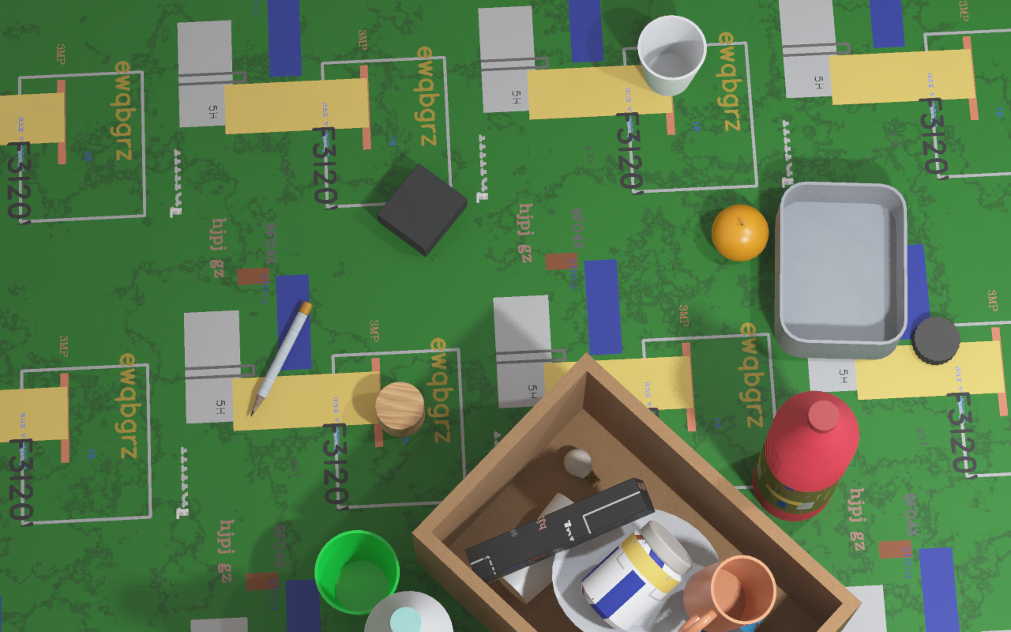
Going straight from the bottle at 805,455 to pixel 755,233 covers thirty-six centimetres.
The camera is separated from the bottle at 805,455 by two hundred eighty-four centimetres.
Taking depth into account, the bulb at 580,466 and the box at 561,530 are fifteen centimetres apart.
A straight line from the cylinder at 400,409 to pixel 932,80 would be seventy-one centimetres long.
